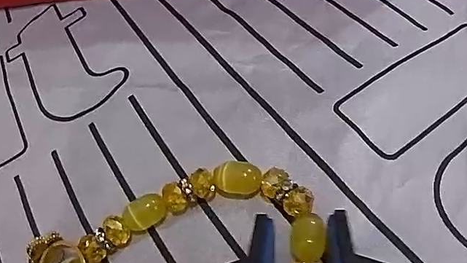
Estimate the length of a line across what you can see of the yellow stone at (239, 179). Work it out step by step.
Actual size ~ 1.5 cm
Endpoints: (213, 179), (261, 179)
Size in pixels = 261 - 213 = 48 px
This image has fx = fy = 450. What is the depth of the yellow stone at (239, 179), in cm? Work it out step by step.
Depth = focal length * actual size / size in pixels = 450 * 1.5 / 48 = 14.1 cm
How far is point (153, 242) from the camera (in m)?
0.129
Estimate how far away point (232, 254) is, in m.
0.126
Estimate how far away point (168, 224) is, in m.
0.132
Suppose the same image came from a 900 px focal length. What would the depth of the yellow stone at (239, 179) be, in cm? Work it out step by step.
Depth = focal length * actual size / size in pixels = 900 * 1.5 / 48 = 28.1 cm
